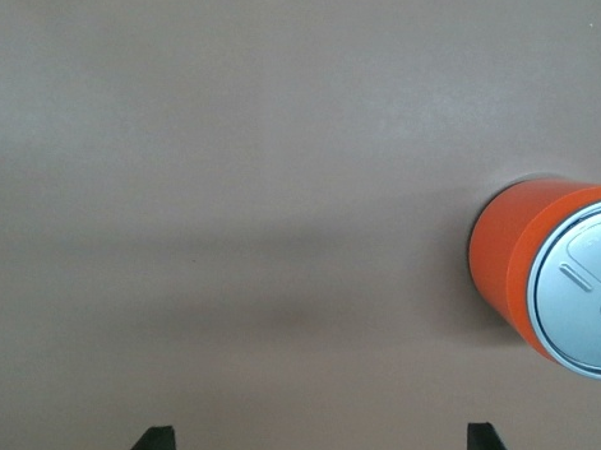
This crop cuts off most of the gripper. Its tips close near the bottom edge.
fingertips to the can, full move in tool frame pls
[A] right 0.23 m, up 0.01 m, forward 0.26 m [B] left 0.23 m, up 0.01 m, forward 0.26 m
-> A
